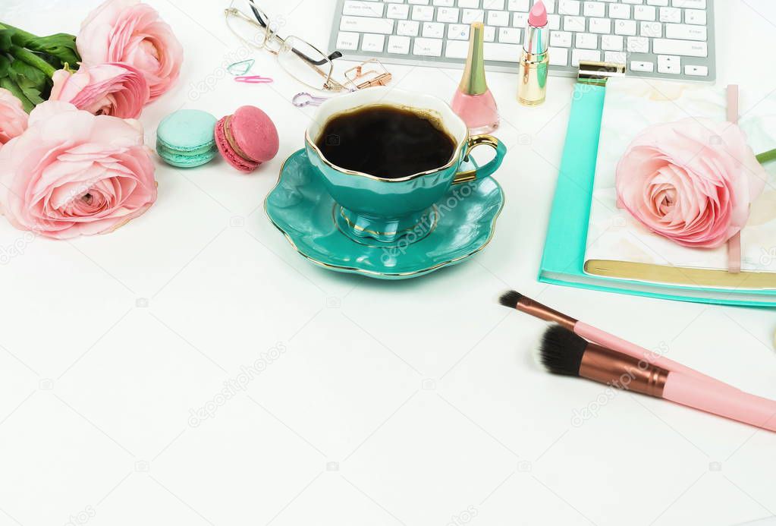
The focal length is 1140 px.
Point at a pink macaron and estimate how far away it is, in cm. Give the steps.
Location: (246, 138)
Edges: (228, 115), (265, 162)
Span in pixels = √((265 - 228)² + (162 - 115)²) = 60 px
Physical span ≈ 3.9 cm
Distance from the camera = focal length × physical span / span in pixels = 1140 × 3.9 / 60 = 74.1 cm
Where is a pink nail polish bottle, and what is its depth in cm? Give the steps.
Location: (475, 89)
Edges: (474, 23), (477, 134)
Span in pixels = √((477 - 474)² + (134 - 23)²) = 111 px
Physical span ≈ 7.6 cm
Distance from the camera = focal length × physical span / span in pixels = 1140 × 7.6 / 111 = 78.1 cm
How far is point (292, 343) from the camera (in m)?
0.660
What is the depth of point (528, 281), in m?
0.692
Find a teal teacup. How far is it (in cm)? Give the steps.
Location: (391, 194)
Edges: (327, 190), (501, 143)
Span in pixels = √((501 - 327)² + (190 - 143)²) = 180 px
Physical span ≈ 10.8 cm
Distance from the camera = focal length × physical span / span in pixels = 1140 × 10.8 / 180 = 68.4 cm
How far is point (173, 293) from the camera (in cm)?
69.0
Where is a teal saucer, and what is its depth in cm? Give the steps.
Location: (375, 256)
Edges: (266, 212), (492, 235)
Span in pixels = √((492 - 266)² + (235 - 212)²) = 227 px
Physical span ≈ 13.9 cm
Distance from the camera = focal length × physical span / span in pixels = 1140 × 13.9 / 227 = 69.8 cm
